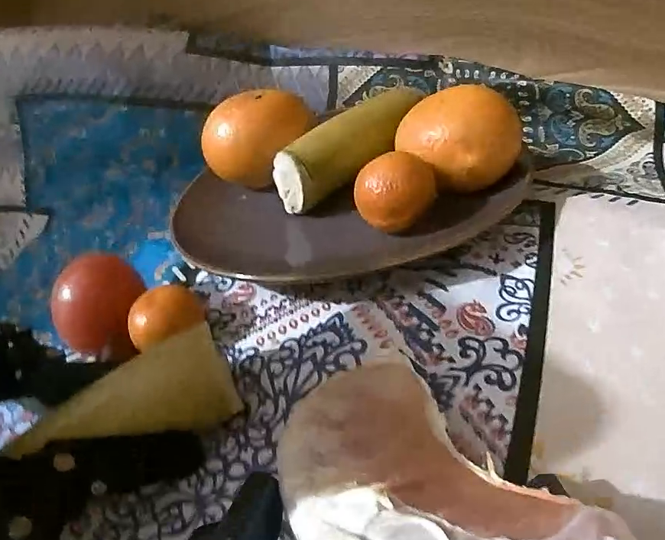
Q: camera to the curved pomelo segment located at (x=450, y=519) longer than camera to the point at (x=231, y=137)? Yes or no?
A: no
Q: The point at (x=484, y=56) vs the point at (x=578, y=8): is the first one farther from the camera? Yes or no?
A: yes
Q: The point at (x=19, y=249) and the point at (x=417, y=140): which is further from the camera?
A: point at (x=19, y=249)
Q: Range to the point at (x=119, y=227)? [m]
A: 0.311
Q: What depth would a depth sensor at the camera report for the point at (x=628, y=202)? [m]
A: 0.217
